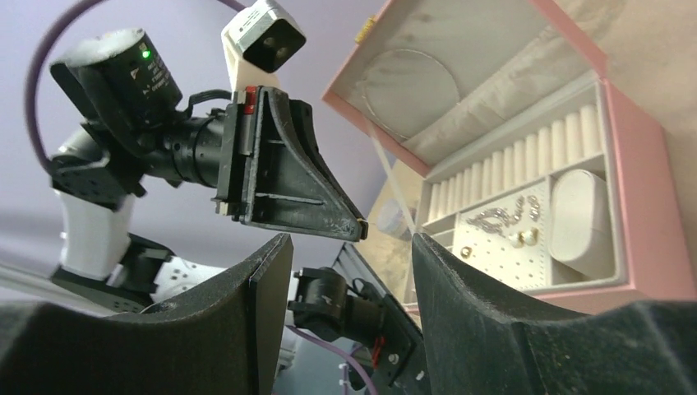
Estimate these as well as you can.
Operator: Suppose the planner mirrors the frame horizontally. Which side, left or right, holds the box lid at (456, 62)?
Robot: Left
Operator: If a tag for the gripper must sit beside it facing away from the box lid at (456, 62), should it go on the gripper's right or left side?
Robot: Left
